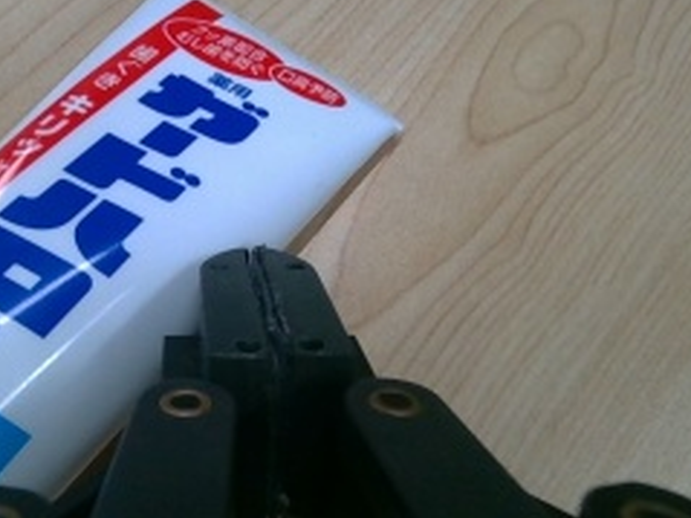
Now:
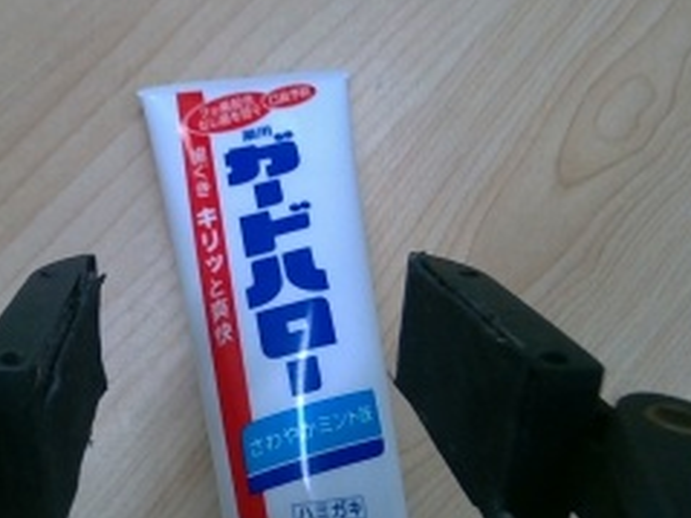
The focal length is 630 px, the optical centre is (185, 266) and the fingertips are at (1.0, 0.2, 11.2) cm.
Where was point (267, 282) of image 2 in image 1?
[51, 209]
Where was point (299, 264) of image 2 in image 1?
[108, 225]
